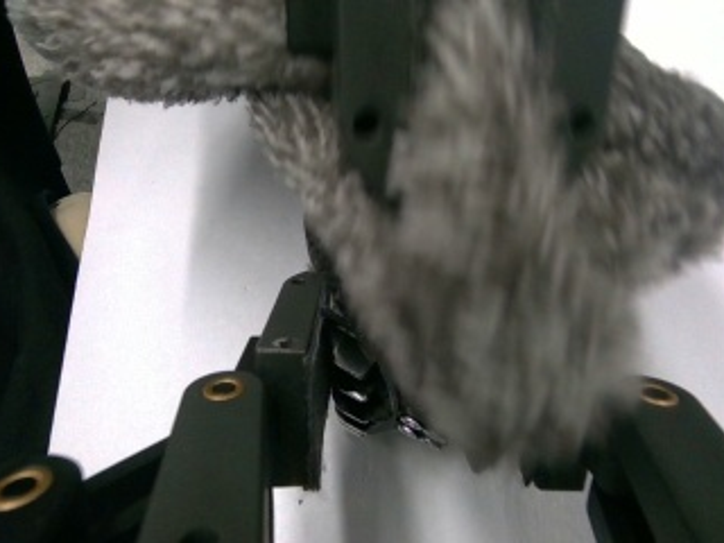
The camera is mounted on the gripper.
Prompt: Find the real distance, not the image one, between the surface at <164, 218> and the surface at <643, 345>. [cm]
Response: 15.2 cm.

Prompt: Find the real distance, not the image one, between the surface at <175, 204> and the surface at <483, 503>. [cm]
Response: 13.1 cm.

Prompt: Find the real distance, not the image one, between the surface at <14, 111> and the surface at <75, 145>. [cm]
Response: 85.9 cm.

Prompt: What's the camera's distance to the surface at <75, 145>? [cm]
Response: 112.9 cm.

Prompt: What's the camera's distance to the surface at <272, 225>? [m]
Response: 0.161 m.

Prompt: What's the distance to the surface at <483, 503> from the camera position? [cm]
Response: 11.6 cm.

